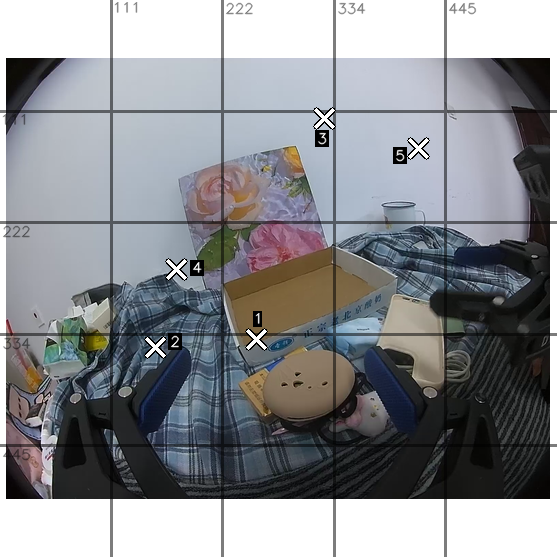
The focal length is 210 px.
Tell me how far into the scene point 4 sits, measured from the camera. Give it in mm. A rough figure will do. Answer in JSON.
{"result_mm": 523}
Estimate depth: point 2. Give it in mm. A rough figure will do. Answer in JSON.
{"result_mm": 289}
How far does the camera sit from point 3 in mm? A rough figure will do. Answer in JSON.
{"result_mm": 448}
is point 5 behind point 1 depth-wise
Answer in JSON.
{"result": true}
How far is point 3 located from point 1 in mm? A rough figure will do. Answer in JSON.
{"result_mm": 611}
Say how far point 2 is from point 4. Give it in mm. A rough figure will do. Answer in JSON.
{"result_mm": 286}
